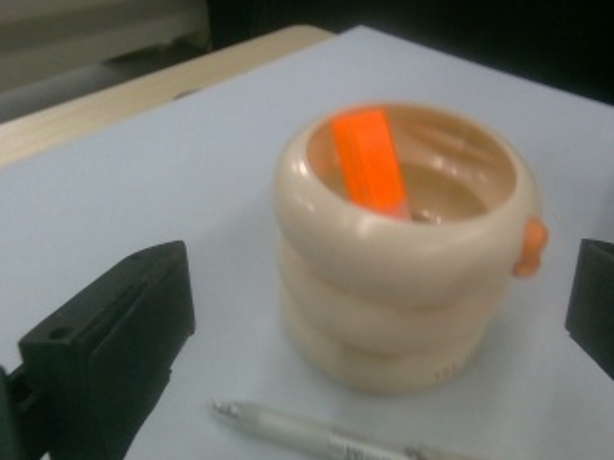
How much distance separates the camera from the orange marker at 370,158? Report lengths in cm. 16.7
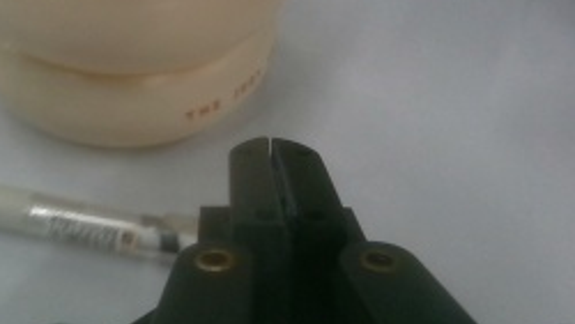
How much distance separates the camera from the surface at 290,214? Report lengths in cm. 7.7
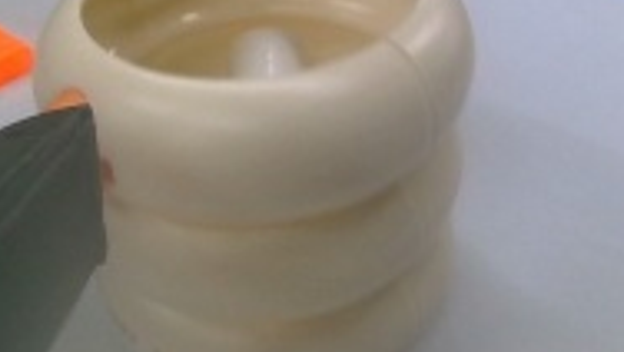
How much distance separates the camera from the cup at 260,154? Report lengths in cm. 13.8
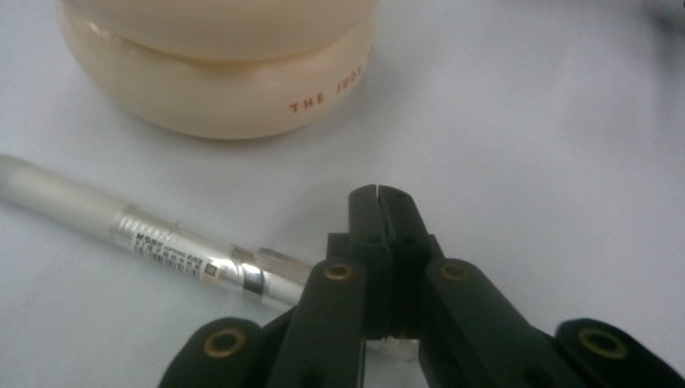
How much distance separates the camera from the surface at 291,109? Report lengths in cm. 10.7
